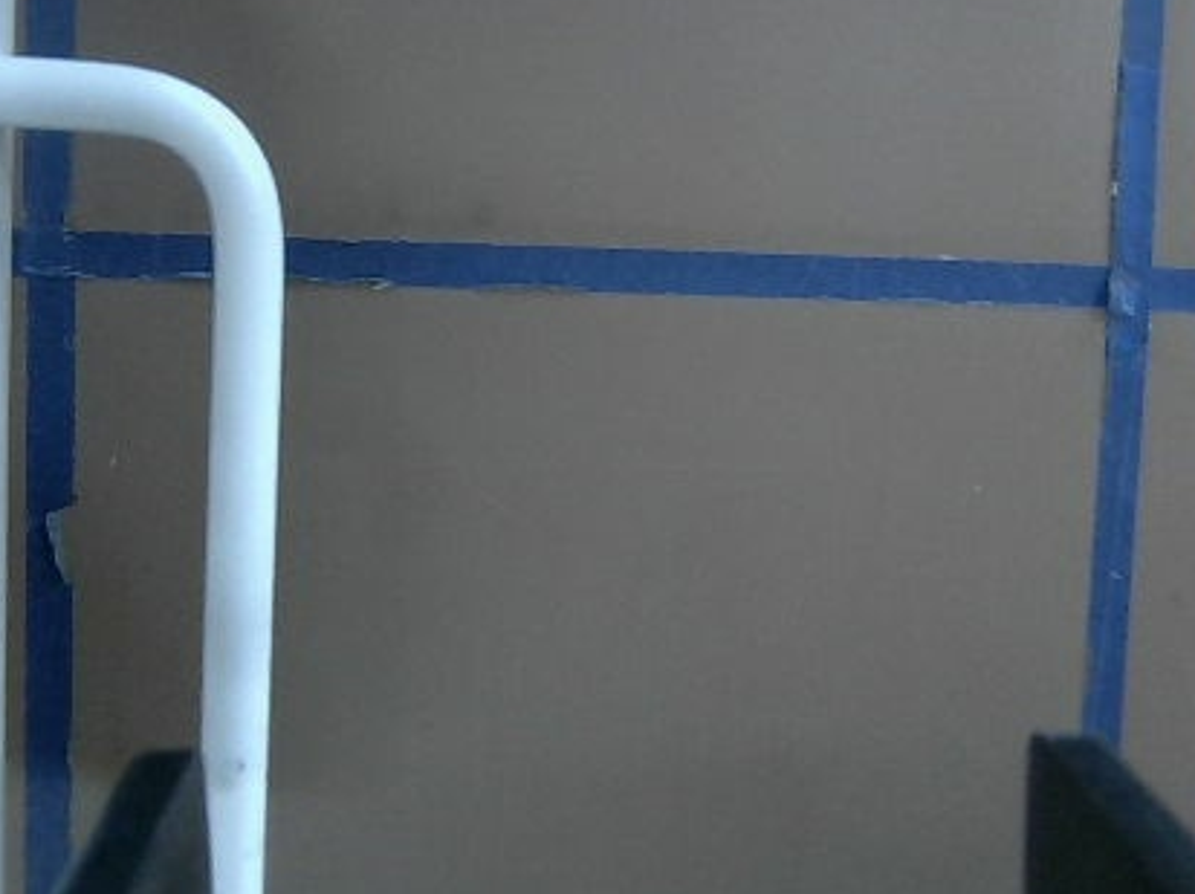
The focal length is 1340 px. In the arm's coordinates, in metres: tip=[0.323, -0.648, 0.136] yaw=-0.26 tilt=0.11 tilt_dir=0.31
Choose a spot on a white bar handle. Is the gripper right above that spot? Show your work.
White bar handle: pixel (235, 455)
Spot straight below the gripper: (506, 524)
Offset right in the picture ≈ -0.043 m
Offset up in the picture ≈ 0.039 m
Picture right, in the arm's axes = (cos(yaw), sin(yaw)) = (cos(-0.26), sin(-0.26)) = (0.966, -0.257)
Picture up, in the arm's axes = (-sin(yaw), cos(yaw)) = (0.257, 0.966)
Move = offset right × picture right + offset up × picture up = -0.043 × (0.966, -0.257) + 0.039 × (0.257, 0.966) = (-0.032, 0.049) m
Goal = tip + move = (0.323, -0.648) + (-0.032, 0.049) = (0.291, -0.599) m
Length of the move = √((-0.032)² + 0.049²) = 0.059 m
Lined up (within 0.02 m)? 0.059 ≥ 0.02, so no
